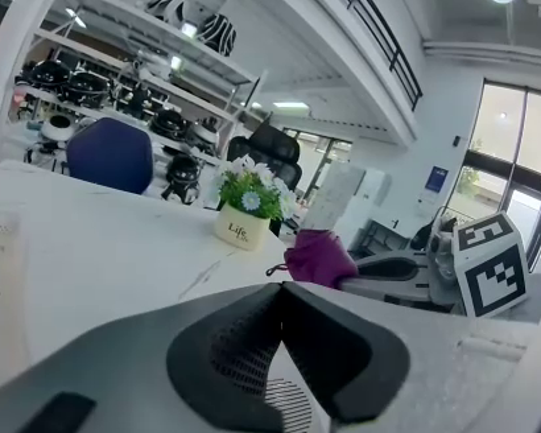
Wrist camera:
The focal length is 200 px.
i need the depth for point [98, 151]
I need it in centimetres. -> The camera is 73.6 cm from point [98, 151].
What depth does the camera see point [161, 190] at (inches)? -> The camera is 65.7 in from point [161, 190].
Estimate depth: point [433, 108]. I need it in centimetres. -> About 276.1 cm.
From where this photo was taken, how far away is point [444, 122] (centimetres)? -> Looks like 263.6 cm.
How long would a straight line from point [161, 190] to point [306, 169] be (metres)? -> roughly 4.028 m
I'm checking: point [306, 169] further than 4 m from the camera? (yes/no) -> yes
